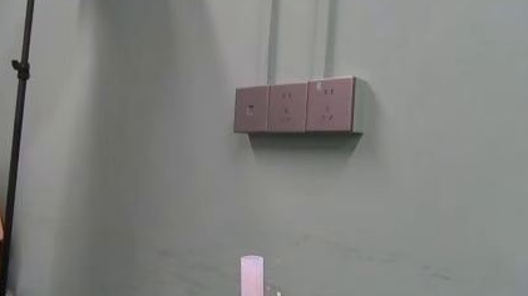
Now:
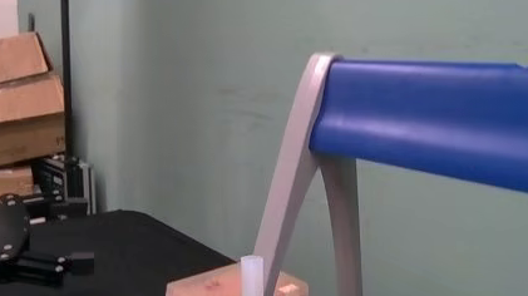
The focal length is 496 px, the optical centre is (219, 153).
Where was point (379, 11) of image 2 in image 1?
[310, 212]
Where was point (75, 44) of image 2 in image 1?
[19, 172]
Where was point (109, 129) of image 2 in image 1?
[44, 265]
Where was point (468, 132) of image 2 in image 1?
out of view
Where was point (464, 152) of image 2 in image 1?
out of view
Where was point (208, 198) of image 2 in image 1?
out of view
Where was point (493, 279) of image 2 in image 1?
out of view
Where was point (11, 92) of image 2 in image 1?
out of view
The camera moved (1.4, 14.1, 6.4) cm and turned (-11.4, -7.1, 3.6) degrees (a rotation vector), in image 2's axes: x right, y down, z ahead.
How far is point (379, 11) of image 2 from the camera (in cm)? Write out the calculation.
Match in image 1: (310, 212)
Lens distortion: small
Corrected for the turn = (310, 212) rotated by (11.4, 7.1, -3.6) degrees = (376, 105)
Shift in y = 105 - 11 = 94 px
Pixels from centre = 105 - 153 = -48 px
Depth = (focal length * move down - pixels from centre * move ahead) / shift = (496 * 14.1 - (-48) * 6.4) / 94 = (6993.6 - (-307.2)) / 94 = 7300.8 / 94 = 77.7 cm
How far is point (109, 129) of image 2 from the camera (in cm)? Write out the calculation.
Match in image 1: (44, 265)
Lens distortion: small
Corrected for the turn = (44, 265) rotated by (11.4, 7.1, -3.6) degrees = (118, 171)
Shift in y = 171 - 129 = 42 px
Pixels from centre = 171 - 153 = 18 px
Depth = (focal length * move down - pixels from centre * move ahead) / shift = (496 * 14.1 - 18 * 6.4) / 42 = (6993.6 - 115.2) / 42 = 6878.4 / 42 = 163.8 cm
